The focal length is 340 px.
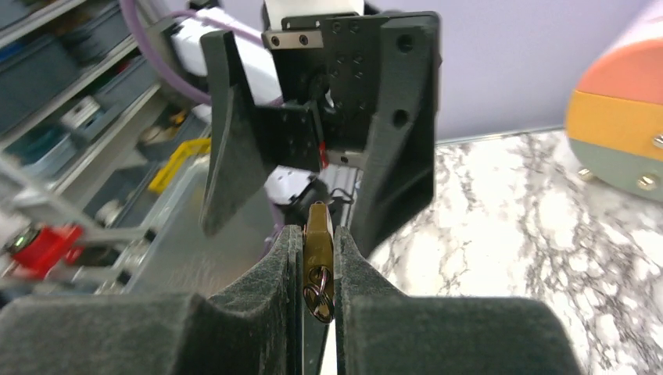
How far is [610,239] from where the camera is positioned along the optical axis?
48.0 cm

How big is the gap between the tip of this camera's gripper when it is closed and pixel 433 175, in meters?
0.07

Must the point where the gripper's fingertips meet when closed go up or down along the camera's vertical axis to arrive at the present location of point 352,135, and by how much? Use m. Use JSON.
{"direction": "up", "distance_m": 0.053}

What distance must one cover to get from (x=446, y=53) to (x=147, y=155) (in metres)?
2.64

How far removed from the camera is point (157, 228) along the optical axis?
2.835 ft

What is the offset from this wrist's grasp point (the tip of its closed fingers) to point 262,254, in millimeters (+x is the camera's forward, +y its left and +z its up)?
(534, 138, -112)

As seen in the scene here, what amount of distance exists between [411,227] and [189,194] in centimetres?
61.8

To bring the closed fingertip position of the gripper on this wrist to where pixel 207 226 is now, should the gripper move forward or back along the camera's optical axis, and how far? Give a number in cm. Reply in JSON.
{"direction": "forward", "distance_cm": 5.4}

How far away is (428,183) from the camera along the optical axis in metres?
0.19

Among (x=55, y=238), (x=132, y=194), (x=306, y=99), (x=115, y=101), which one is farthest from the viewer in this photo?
(x=132, y=194)

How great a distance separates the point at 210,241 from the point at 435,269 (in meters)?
0.49

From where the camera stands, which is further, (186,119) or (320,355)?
(186,119)

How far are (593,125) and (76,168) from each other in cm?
221.6

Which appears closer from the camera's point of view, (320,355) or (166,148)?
(320,355)

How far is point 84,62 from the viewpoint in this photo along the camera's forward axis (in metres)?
2.03

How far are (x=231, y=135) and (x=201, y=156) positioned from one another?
2.950 feet

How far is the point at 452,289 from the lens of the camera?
50.8 cm

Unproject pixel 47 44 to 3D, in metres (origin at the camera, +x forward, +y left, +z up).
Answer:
(1.734, 1.478, 0.752)

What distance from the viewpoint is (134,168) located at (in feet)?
8.20

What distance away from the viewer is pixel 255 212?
78.0cm

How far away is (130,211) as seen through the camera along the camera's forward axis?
2185mm

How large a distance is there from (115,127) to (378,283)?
242.9 cm

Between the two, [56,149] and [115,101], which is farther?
[115,101]

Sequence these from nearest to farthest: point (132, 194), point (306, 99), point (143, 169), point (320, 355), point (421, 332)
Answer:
point (421, 332) → point (306, 99) → point (320, 355) → point (132, 194) → point (143, 169)

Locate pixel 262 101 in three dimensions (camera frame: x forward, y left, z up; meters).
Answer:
(0.360, 0.076, 0.094)

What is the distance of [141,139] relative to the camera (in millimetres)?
2641

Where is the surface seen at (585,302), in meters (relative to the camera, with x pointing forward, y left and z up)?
(0.436, -0.329, -0.147)
